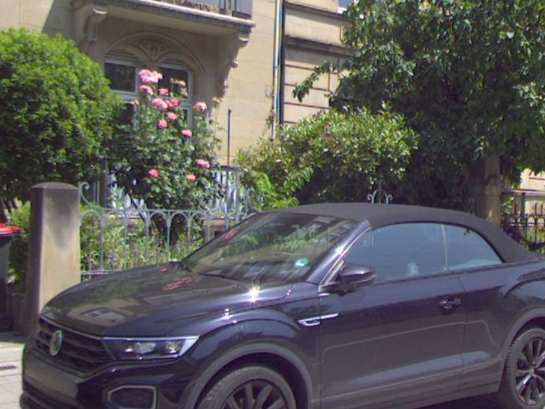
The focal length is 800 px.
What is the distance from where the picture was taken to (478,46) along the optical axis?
11.1 m

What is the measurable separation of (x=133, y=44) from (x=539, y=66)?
7.96 metres

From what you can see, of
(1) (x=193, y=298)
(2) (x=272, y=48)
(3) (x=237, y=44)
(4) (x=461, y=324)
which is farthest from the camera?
(2) (x=272, y=48)

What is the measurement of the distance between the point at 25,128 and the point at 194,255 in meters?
4.78

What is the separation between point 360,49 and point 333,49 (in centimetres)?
454

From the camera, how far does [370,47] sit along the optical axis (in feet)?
43.0

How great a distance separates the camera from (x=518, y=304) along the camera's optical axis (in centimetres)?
575

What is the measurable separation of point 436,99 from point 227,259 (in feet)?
26.0

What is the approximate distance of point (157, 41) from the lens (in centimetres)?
1548

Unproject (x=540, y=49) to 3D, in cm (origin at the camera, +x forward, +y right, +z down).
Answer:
(1006, 344, -192)

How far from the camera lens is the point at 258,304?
175 inches

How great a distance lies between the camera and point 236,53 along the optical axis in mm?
15862

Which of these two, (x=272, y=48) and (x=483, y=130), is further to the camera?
(x=272, y=48)

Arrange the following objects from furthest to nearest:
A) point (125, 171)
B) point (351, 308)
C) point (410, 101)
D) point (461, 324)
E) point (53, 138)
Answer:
point (410, 101)
point (125, 171)
point (53, 138)
point (461, 324)
point (351, 308)

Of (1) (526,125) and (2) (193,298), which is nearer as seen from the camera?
(2) (193,298)

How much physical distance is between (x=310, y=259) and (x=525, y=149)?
884cm

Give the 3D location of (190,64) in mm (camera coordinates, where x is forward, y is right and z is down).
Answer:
(15994, -1554, -2628)

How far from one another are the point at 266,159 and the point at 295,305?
6605 mm

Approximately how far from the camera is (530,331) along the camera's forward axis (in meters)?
5.87

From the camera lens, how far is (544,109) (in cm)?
1088

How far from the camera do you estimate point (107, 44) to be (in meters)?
14.8

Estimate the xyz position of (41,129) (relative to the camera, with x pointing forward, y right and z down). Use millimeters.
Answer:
(10127, -2777, -873)
